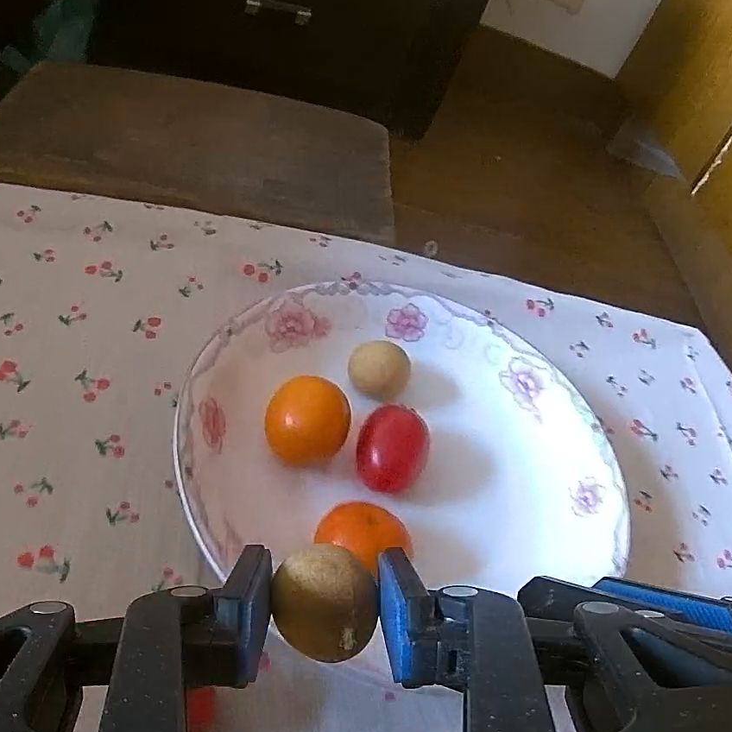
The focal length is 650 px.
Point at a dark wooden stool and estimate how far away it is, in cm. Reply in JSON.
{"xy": [179, 134], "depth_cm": 37.8}
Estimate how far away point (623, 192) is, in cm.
109.1
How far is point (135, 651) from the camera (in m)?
0.082
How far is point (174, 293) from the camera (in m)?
0.303
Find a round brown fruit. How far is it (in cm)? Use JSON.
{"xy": [325, 621], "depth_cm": 13.6}
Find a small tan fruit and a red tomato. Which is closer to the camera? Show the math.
Small tan fruit: at (379, 369), depth ≈ 27.0 cm
Red tomato: at (392, 449), depth ≈ 24.5 cm
Depths: 24.5 < 27.0
Closer to the camera: red tomato
